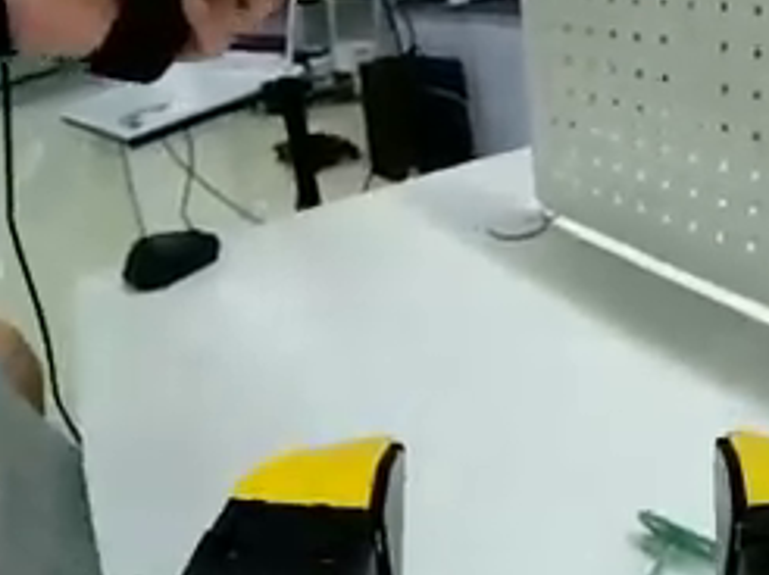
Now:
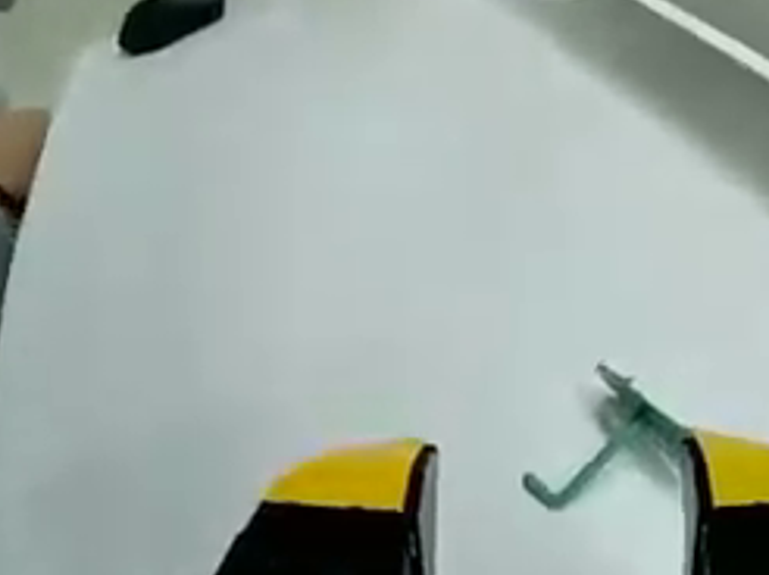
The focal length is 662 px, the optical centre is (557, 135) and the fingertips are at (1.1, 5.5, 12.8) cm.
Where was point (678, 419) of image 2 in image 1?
[698, 541]
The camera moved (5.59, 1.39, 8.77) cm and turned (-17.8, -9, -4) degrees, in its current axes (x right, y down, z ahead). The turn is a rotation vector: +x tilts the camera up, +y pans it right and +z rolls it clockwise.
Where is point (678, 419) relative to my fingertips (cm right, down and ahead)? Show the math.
Same point in image 1: (698, 541)
Lens distortion: too large to triangulate
Depth by eye ≈ 18.8 cm
Right of the camera ≈ 3.7 cm
Down from the camera ≈ 8.8 cm
From the fingertips = (right, down, depth) − fingertips = (3.7, 8.8, 18.8) − (1.1, 5.5, 12.8) = (2.6, 3.3, 6.0) cm
If I closed now, would that point be between the fingertips? no
